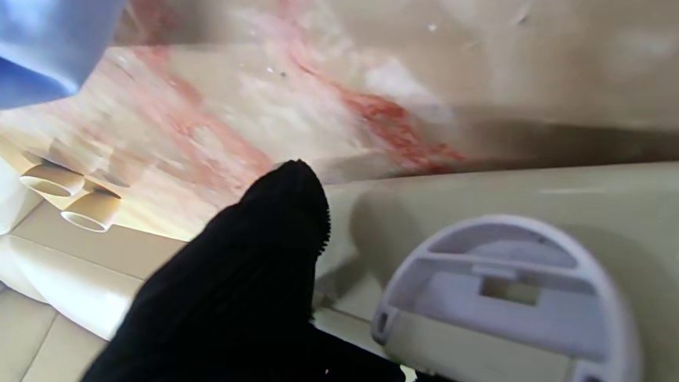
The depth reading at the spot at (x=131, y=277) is 47 centimeters.
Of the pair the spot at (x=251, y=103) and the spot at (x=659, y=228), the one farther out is the spot at (x=251, y=103).
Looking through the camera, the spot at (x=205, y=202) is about 35 centimeters away.
